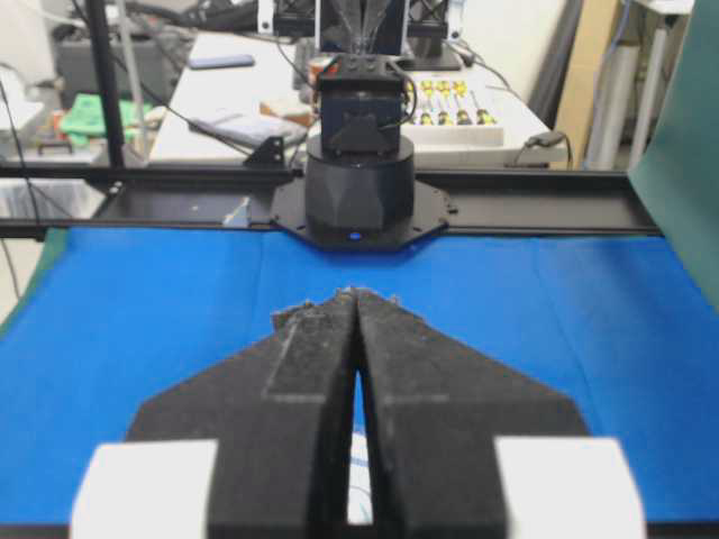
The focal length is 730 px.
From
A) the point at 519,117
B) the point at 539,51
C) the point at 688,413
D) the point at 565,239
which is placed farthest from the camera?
the point at 539,51

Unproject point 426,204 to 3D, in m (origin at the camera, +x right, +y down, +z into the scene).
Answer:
(0.069, -0.072, 0.703)

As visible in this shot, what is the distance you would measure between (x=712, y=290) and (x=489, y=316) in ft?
0.623

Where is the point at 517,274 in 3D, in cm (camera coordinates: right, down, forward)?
(13.5, -0.4, 60.9)

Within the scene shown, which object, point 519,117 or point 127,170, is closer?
point 127,170

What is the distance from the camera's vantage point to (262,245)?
646 millimetres

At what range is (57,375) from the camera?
1.606 ft

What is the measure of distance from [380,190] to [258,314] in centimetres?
16.8

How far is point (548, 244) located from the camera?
0.657m

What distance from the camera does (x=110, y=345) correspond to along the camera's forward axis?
51.8 cm

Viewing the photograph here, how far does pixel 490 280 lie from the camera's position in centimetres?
60.0

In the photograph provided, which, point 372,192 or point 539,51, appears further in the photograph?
point 539,51

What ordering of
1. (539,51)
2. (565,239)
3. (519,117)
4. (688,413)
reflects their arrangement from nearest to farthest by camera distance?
1. (688,413)
2. (565,239)
3. (519,117)
4. (539,51)

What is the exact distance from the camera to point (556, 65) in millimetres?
2394

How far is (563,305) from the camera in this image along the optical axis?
57.0 centimetres

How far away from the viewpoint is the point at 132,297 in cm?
57.3

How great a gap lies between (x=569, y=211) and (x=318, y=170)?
25.9cm

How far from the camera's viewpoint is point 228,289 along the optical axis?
0.581 m

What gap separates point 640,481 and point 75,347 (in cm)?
38.2

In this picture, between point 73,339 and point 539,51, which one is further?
point 539,51

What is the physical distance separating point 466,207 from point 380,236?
0.414 feet

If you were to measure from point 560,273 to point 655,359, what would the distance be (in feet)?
0.394

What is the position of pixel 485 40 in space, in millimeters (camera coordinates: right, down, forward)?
(420, -768, 2346)
